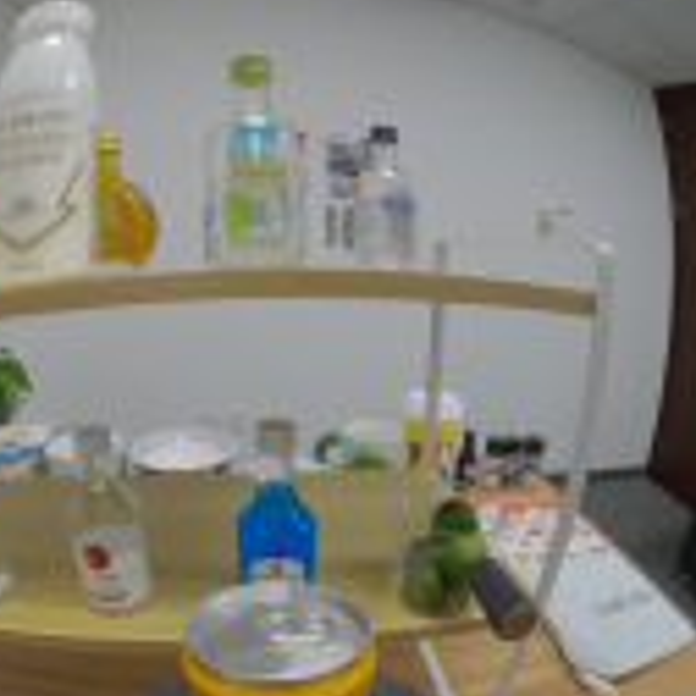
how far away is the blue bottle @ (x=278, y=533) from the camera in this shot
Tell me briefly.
The scene depth at the blue bottle @ (x=278, y=533) is 206 millimetres.

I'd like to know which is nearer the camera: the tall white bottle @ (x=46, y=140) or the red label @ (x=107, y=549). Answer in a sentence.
Of the tall white bottle @ (x=46, y=140) and the red label @ (x=107, y=549), the camera is closer to the tall white bottle.

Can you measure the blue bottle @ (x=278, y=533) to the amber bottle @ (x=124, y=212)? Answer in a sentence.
From the blue bottle @ (x=278, y=533) to the amber bottle @ (x=124, y=212) it is 213 millimetres.

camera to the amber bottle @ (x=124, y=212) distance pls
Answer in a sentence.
The z-distance from the camera to the amber bottle @ (x=124, y=212) is 271 millimetres.

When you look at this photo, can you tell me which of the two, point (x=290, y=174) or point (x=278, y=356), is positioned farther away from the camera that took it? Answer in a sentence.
Of the pair point (x=290, y=174) and point (x=278, y=356), the one farther out is point (x=278, y=356).

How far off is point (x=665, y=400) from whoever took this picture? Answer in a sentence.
Relative to the camera, point (x=665, y=400) sits at a depth of 2510 millimetres.

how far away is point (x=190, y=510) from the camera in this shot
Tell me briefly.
Point (x=190, y=510) lies at roughly 318 millimetres from the camera.

